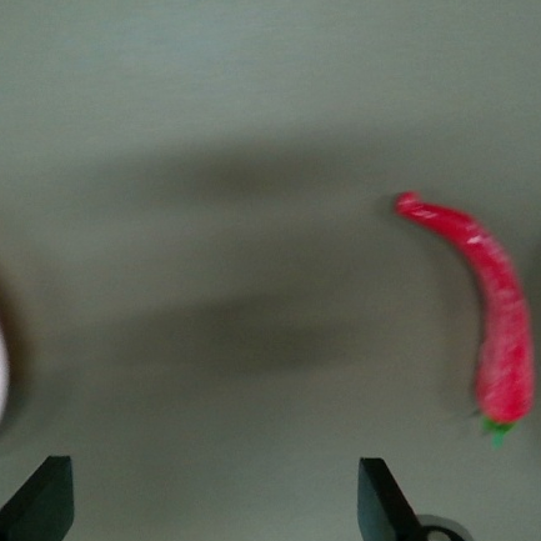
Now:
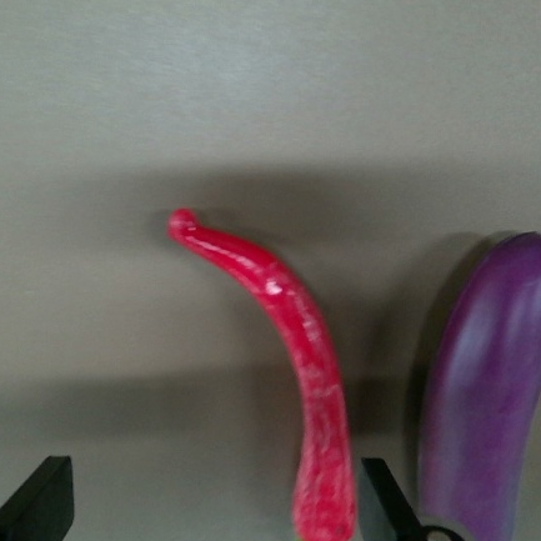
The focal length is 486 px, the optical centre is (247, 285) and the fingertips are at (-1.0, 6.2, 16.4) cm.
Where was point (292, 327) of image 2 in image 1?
[489, 265]
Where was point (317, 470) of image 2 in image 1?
[506, 362]
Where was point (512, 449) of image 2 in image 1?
out of view
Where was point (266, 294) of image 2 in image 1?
[469, 244]
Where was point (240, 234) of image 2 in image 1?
[447, 205]
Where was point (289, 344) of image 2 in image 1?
[486, 276]
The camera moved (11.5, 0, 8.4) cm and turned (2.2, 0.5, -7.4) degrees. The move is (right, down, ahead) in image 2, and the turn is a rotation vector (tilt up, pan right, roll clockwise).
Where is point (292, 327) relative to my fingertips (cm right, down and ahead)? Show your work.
In image 1: (489, 265)
Lens distortion: small
Without the rotation = (489, 265) rotated by (-2.2, -0.5, 7.4) degrees = (483, 315)
Parallax in x = 483 - 292 = 191 px
Pixels from centre = 483 - 247 = 236 px
Depth = (focal length * move right - pixels from centre * move ahead) / parallax = (486 * 11.5 - 236 * 8.4) / 191 = (5589 - 1982.4) / 191 = 3606.6 / 191 = 18.9 cm
Right of the camera = (x - centre x) * depth / focal length = (292 - 247) * 18.9 / 486 = 1.7 cm
Down from the camera = (y - centre y) * depth / focal length = (327 - 285) * 18.9 / 486 = 1.6 cm
From the fingertips = (right, down, depth) - fingertips = (1.7, 1.6, 18.9) - (-1.0, 6.2, 16.4) = (2.7, -4.6, 2.5) cm
Between the fingers? no
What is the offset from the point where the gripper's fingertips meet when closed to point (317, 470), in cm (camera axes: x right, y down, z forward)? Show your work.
In image 1: (506, 362)
Lens distortion: small
Without the rotation = (506, 362) rotated by (-2.2, -0.5, 7.4) degrees = (489, 413)
Parallax in x = 489 - 317 = 172 px
Pixels from centre = 489 - 247 = 242 px
Depth = (focal length * move right - pixels from centre * move ahead) / parallax = (486 * 11.5 - 242 * 8.4) / 172 = (5589 - 2032.8) / 172 = 3556.2 / 172 = 20.7 cm
Right of the camera = (x - centre x) * depth / focal length = (317 - 247) * 20.7 / 486 = 3.0 cm
Down from the camera = (y - centre y) * depth / focal length = (470 - 285) * 20.7 / 486 = 7.9 cm
From the fingertips = (right, down, depth) - fingertips = (3.0, 7.9, 20.7) - (-1.0, 6.2, 16.4) = (4.0, 1.7, 4.3) cm
Between the fingers? no
